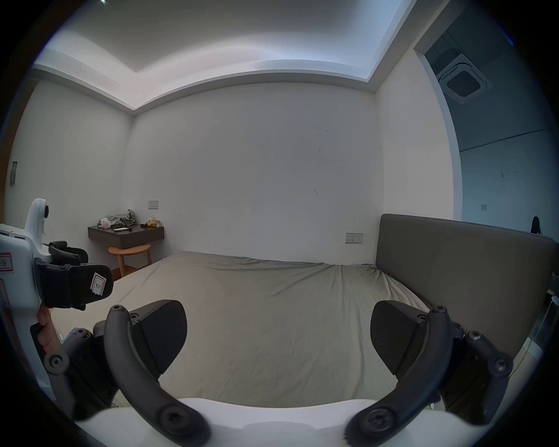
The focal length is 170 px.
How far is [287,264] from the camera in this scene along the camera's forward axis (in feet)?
4.644

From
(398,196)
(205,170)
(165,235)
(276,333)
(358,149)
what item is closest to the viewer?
(276,333)

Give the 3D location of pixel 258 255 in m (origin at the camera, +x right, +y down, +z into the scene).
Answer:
(-0.197, 0.295, 1.527)

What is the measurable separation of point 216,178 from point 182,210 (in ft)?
1.695

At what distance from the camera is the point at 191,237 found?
5.157 ft

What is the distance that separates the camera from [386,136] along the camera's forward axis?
122.7cm

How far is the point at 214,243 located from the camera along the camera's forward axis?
1555 millimetres

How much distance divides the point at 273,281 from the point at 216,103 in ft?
6.125

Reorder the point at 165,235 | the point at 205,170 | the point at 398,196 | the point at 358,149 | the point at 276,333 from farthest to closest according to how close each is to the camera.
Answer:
the point at 165,235 > the point at 205,170 > the point at 358,149 > the point at 398,196 > the point at 276,333

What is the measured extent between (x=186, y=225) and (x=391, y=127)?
2239 millimetres

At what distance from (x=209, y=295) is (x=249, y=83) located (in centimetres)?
201.0

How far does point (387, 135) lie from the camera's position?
47.82 inches

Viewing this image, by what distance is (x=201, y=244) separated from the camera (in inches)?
61.72

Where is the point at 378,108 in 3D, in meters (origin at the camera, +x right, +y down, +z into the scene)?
(1.047, -1.217, 1.266)

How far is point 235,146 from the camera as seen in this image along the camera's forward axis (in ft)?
4.754

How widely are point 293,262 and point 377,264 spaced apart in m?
0.797

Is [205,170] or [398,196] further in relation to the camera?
[205,170]

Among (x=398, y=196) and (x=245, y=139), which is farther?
(x=245, y=139)

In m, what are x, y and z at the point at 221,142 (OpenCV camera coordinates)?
(-0.580, -0.808, 1.456)

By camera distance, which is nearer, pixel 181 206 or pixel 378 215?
pixel 378 215

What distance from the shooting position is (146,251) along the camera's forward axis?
1.273m

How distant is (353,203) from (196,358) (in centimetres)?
153.8

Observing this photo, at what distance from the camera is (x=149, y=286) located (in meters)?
0.768
